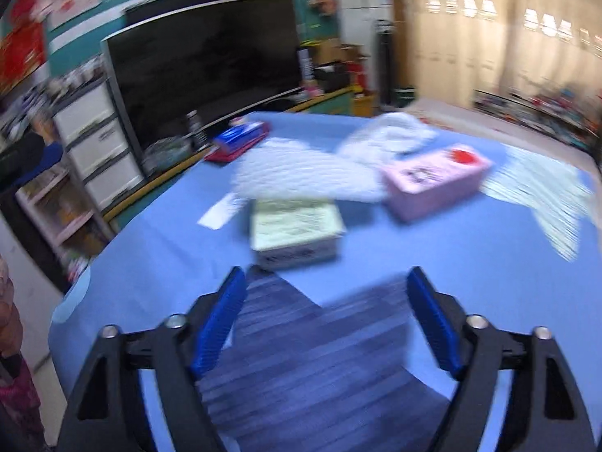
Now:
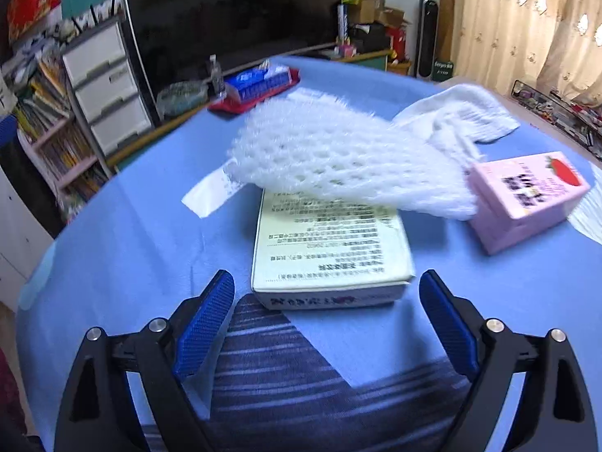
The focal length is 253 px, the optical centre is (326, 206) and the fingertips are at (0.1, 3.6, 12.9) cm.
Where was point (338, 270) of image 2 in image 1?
[300, 234]
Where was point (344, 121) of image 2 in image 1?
[298, 157]
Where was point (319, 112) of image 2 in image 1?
[284, 153]
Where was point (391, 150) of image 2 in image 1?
[325, 168]
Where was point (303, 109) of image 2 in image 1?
[274, 152]
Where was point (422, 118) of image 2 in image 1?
[355, 144]
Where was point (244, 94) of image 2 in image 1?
[231, 146]
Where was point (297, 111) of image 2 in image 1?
[270, 154]
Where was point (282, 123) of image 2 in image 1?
[261, 162]
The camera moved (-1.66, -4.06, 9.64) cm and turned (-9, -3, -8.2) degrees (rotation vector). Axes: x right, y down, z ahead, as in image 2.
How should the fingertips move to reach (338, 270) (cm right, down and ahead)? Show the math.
In image 1: (300, 234)
Lens distortion: small
With the camera's turn undone = (300, 234) rotated by (9, 3, 8.2) degrees = (313, 191)
Disparity in y = 191 - 270 = -79 px
Pixels from centre = 191 - 206 = -15 px
Depth = (focal length * move down - pixels from centre * move ahead) / disparity = (253 * (-4.06) - (-15) * 9.64) / (-79) = (-1027.18 - (-144.6)) / (-79) = -882.58 / (-79) = 11.2 cm
Right of the camera = (x - centre x) * depth / focal length = (338 - 326) * 11.2 / 253 = 0.5 cm
Down from the camera = (y - centre y) * depth / focal length = (270 - 206) * 11.2 / 253 = 2.8 cm
From the fingertips = (right, down, depth) - fingertips = (0.5, 2.8, 11.2) - (0.1, 3.6, 12.9) = (0.4, -0.8, -1.7) cm
Between the fingers? maybe
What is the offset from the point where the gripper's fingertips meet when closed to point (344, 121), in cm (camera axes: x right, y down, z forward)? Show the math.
In image 1: (298, 157)
Lens distortion: too large to triangulate
Depth by eye ≈ 14.5 cm
Right of the camera = (x - centre x) * depth / focal length = (344 - 326) * 14.5 / 253 = 1.0 cm
Down from the camera = (y - centre y) * depth / focal length = (121 - 206) * 14.5 / 253 = -4.9 cm
From the fingertips = (right, down, depth) - fingertips = (1.0, -4.9, 14.5) - (0.1, 3.6, 12.9) = (0.9, -8.5, 1.6) cm
Between the fingers? no
